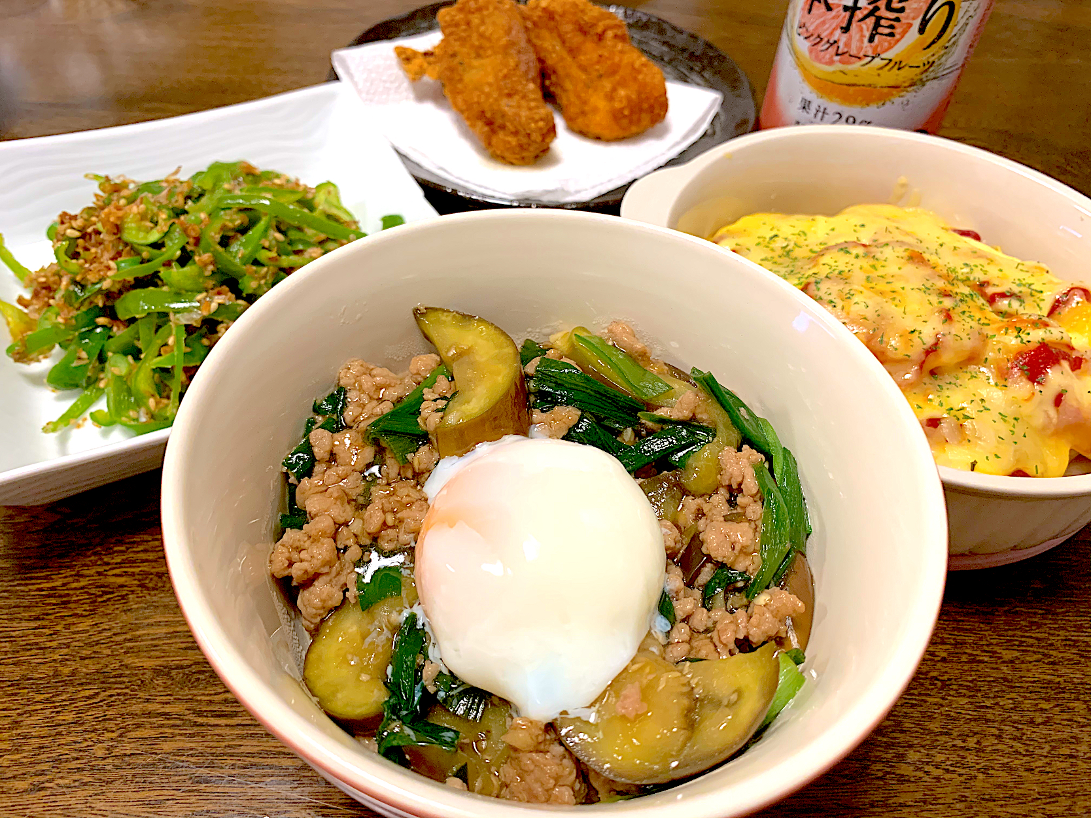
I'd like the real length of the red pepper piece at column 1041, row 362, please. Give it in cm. 2
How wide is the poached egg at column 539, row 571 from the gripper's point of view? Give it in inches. 2
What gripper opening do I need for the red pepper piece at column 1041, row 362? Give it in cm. 1
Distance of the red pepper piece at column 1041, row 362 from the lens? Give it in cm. 25
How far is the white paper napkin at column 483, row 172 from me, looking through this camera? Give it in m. 0.37
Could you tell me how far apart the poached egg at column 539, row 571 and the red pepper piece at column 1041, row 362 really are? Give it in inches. 6
